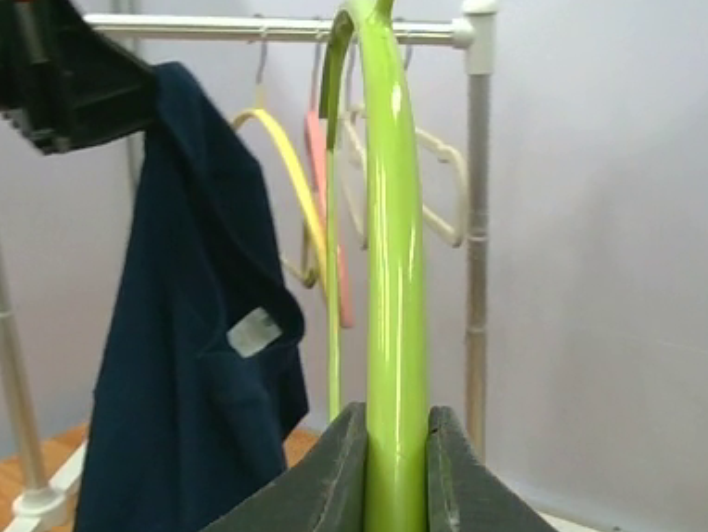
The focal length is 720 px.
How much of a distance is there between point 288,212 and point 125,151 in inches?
11.77

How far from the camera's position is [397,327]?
0.131 metres

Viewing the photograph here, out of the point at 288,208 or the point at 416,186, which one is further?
the point at 288,208

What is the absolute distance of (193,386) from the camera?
1.461 ft

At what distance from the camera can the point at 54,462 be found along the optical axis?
976mm

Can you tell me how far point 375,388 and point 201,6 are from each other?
1008 millimetres

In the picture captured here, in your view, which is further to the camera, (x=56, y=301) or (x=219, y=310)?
(x=56, y=301)

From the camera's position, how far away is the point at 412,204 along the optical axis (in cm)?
15.0

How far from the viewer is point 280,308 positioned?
1.561ft

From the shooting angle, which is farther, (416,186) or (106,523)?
(106,523)

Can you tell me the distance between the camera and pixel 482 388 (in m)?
0.769

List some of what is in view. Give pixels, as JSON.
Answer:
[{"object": "green hanger", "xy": [388, 314]}]

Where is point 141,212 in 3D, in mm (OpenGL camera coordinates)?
(-125, 31, -451)

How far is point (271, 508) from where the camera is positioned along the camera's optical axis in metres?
0.089

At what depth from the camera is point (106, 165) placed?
44.13 inches

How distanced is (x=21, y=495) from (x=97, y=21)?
53.3 centimetres

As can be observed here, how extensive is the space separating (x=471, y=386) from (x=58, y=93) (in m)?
0.512

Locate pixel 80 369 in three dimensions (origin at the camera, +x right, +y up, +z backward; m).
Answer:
(-0.412, -0.160, -1.132)
